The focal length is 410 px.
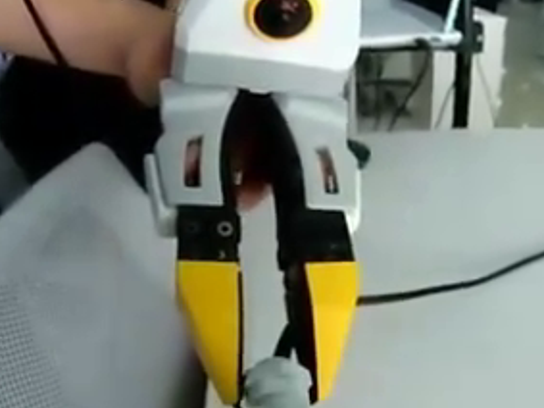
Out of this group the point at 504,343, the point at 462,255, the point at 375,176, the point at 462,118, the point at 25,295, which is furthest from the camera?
the point at 462,118

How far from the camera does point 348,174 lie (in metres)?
0.170

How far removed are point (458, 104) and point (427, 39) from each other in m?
0.245

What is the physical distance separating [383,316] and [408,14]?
540mm

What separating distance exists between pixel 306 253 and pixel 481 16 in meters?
1.919

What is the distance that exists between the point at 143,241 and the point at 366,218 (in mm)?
229

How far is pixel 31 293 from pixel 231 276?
169 millimetres

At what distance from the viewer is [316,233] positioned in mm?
156

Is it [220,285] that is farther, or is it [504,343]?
[504,343]

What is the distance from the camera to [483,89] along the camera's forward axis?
1.721 meters

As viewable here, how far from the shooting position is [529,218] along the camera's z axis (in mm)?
390

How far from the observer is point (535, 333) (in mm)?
270

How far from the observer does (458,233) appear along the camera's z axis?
38.6cm

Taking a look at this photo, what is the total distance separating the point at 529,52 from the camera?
3418mm

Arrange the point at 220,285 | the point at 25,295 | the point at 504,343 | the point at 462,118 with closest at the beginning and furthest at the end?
the point at 220,285, the point at 25,295, the point at 504,343, the point at 462,118

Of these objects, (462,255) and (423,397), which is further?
(462,255)

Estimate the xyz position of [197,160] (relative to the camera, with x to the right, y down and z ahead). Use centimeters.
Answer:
(-2.9, -1.7, 15.6)

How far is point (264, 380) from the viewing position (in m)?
0.118

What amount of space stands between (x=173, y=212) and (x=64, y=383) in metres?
0.163

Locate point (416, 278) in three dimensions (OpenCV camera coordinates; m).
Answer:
(0.129, 0.065, 0.344)

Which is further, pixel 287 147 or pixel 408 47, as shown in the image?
pixel 408 47

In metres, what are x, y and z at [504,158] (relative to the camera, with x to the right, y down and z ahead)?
(0.325, -0.068, 0.501)

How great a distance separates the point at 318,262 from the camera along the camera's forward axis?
0.152 meters
